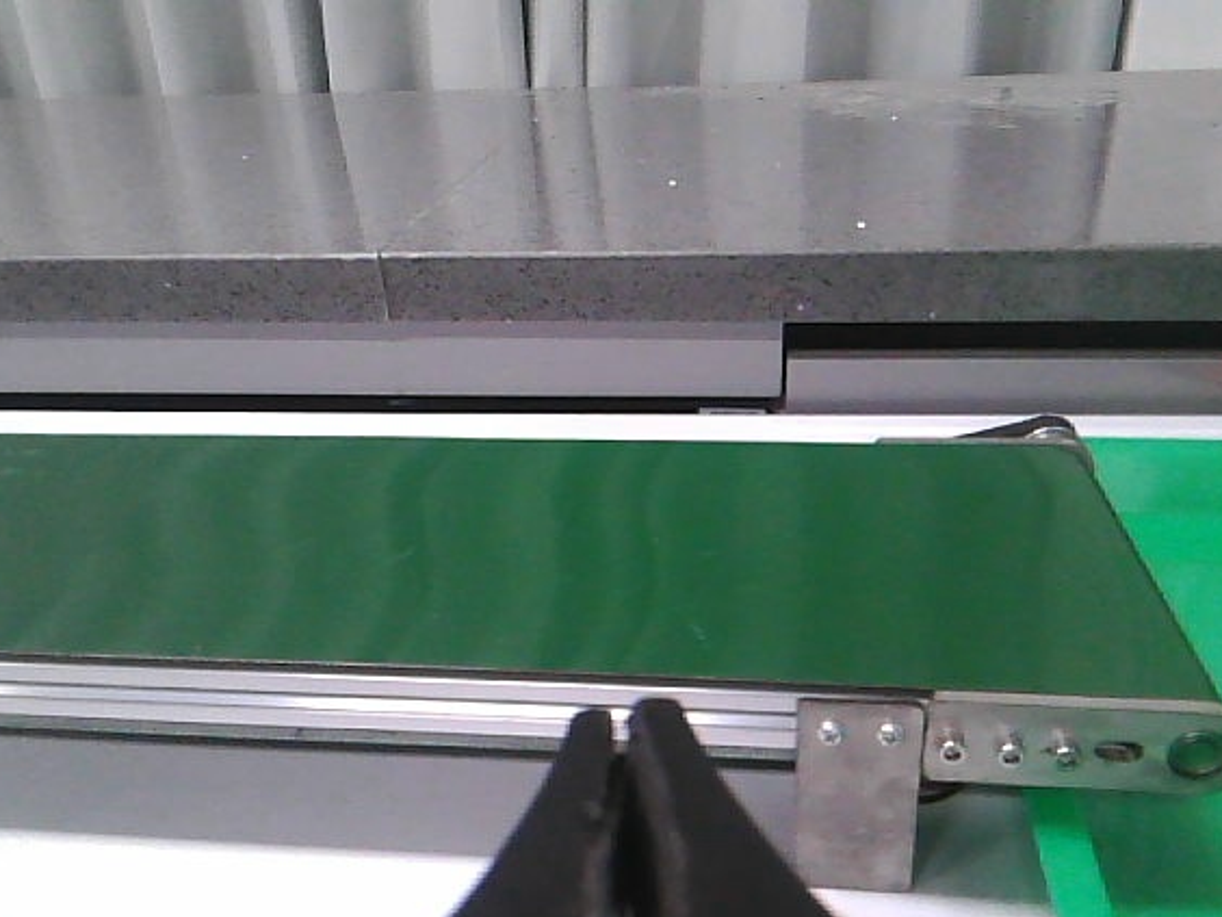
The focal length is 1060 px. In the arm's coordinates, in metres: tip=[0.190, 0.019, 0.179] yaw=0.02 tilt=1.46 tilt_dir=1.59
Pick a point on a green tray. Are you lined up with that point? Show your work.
Green tray: at (1184, 898)
Going straight down, the gripper lands: below the image
Gap right in the image ~ 0.153 m
Gap up in the image ~ 0.131 m
Image right, in the arm's axes = (cos(yaw), sin(yaw)) = (cos(0.02), sin(0.02)) = (1.000, 0.020)
Image up, in the arm's axes = (-sin(yaw), cos(yaw)) = (-0.020, 1.000)
Move = gap right * image right + gap up * image up = 0.153 * (1.000, 0.020) + 0.131 * (-0.020, 1.000) = (0.150, 0.134) m
New position = tip + move = (0.190, 0.019) + (0.150, 0.134) = (0.340, 0.153) m
Length of the move = sqrt(0.150**2 + 0.134**2) = 0.201 m
Lined up (within 0.02 m)? 0.201 >= 0.02, so no
